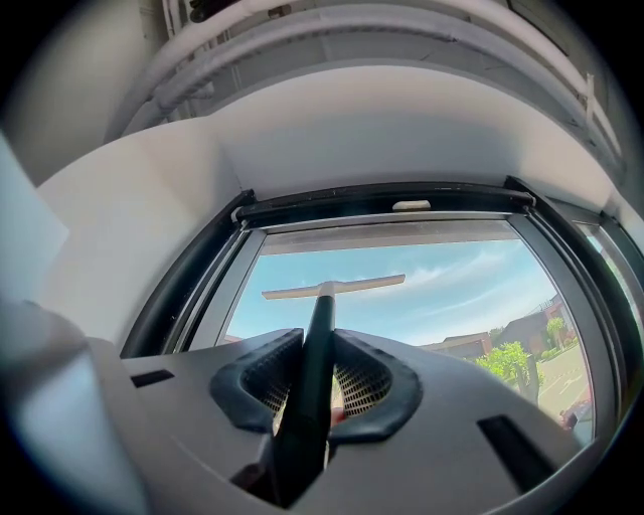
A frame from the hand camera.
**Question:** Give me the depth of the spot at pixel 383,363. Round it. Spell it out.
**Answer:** six centimetres

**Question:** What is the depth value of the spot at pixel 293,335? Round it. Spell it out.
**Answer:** nine centimetres

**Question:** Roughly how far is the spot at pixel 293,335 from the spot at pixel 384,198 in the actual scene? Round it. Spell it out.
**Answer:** twenty-nine centimetres

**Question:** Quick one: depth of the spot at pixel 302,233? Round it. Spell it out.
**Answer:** forty-three centimetres

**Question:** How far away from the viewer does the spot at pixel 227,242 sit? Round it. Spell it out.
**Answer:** thirty-one centimetres

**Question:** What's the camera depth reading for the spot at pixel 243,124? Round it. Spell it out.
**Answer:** thirty centimetres

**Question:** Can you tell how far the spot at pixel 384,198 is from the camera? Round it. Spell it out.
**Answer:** twenty-eight centimetres

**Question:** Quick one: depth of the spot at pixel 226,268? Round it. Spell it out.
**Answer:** twenty-nine centimetres

